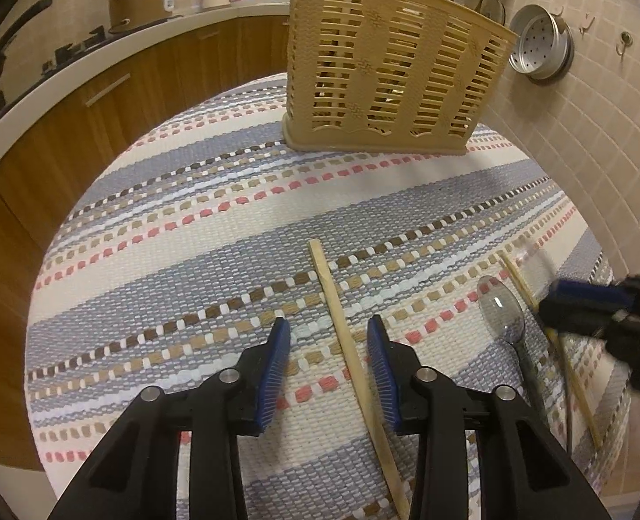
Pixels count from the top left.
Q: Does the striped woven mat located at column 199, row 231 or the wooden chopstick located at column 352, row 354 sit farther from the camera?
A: The striped woven mat.
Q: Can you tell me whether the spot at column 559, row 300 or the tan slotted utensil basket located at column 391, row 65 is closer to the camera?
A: The spot at column 559, row 300.
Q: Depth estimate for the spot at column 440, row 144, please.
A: 222 millimeters.
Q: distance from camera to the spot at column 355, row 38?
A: 131 millimeters.
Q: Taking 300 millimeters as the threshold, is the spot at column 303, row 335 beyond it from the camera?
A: Nope.
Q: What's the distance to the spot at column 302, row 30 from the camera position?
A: 126 millimeters.
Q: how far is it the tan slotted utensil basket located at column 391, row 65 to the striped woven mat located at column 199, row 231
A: 175 millimeters.
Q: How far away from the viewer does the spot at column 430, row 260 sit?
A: 163 millimeters.
